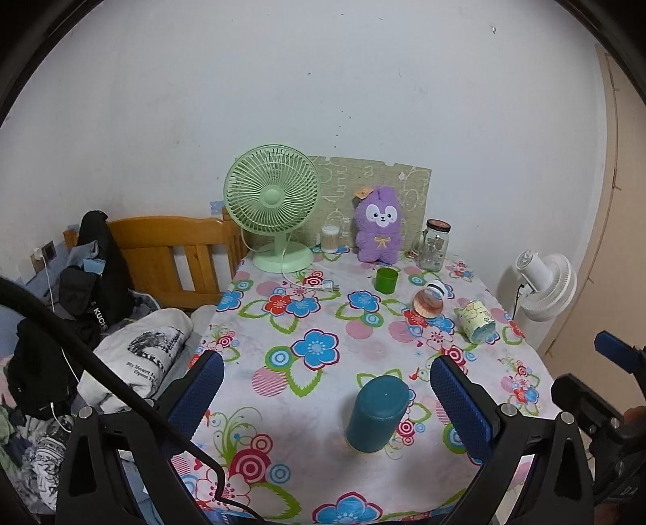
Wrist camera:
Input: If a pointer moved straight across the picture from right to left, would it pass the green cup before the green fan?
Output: yes
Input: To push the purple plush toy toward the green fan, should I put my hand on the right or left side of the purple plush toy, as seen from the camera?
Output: right
